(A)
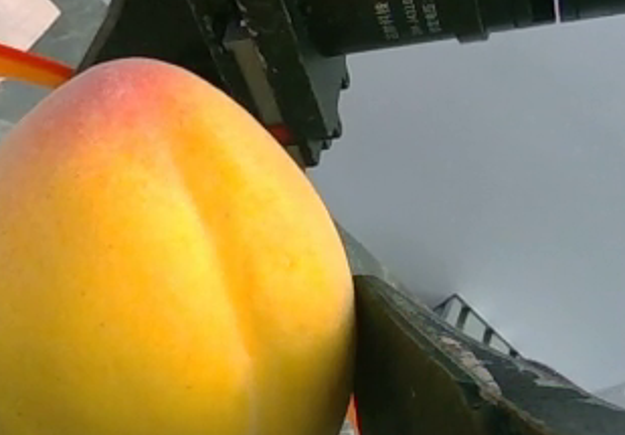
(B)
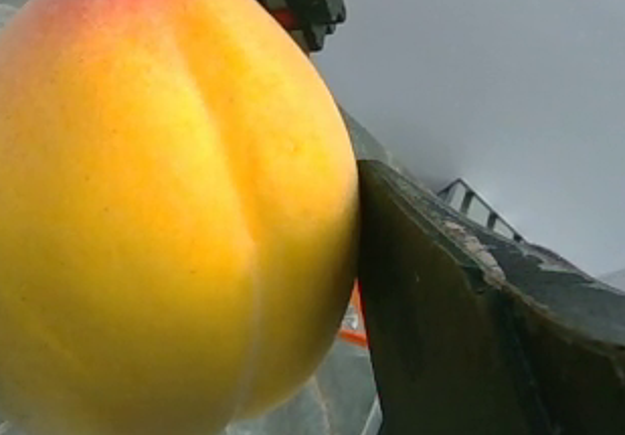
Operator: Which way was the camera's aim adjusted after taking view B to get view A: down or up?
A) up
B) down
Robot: A)
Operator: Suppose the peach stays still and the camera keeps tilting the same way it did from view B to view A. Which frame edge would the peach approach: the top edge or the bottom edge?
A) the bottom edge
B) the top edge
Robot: A)
